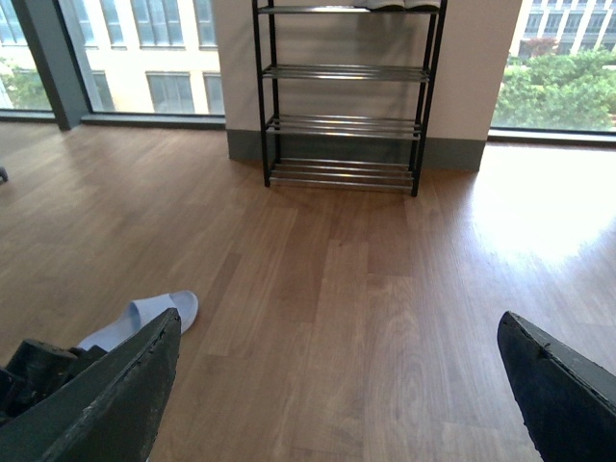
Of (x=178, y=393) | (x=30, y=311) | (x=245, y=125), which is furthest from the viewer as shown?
(x=245, y=125)

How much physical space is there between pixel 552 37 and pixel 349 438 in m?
1.52

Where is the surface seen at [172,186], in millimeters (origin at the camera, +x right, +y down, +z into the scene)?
(-450, -163, 1268)

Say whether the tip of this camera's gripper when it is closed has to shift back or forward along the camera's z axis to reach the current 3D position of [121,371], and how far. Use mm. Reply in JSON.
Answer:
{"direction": "back", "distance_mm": 27}

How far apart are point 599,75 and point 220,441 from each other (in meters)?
1.71

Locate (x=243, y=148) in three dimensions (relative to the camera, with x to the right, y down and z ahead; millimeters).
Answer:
(-238, -317, 1397)

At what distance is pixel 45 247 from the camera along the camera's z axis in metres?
0.97

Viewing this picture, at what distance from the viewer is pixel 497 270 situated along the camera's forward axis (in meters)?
0.90

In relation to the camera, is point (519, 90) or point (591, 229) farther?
point (519, 90)

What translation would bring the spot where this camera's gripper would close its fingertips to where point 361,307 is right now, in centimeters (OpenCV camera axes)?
(10.4, 12.9, 70.8)

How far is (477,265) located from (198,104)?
137.6cm

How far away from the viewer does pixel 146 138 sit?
163.9cm

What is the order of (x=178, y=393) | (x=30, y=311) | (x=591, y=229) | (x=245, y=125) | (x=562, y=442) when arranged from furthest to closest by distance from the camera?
(x=245, y=125) > (x=591, y=229) > (x=30, y=311) > (x=178, y=393) > (x=562, y=442)

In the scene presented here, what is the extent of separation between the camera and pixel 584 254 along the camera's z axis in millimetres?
961

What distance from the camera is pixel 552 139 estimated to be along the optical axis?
1522mm

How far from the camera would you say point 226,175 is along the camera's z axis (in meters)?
1.33

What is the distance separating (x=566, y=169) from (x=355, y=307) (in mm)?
1082

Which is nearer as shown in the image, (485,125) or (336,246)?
(336,246)

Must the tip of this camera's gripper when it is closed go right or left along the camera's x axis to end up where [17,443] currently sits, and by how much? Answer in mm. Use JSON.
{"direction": "left", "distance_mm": 52}

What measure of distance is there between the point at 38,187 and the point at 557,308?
4.967 ft

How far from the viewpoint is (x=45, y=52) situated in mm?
1537

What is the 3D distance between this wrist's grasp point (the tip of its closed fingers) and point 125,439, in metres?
0.05

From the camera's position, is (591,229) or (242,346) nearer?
(242,346)

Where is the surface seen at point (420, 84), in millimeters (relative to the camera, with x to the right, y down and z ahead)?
(348, -472, 1189)

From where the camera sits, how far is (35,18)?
4.849 feet

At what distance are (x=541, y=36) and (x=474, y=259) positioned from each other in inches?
38.44

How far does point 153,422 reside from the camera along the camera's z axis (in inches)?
3.34
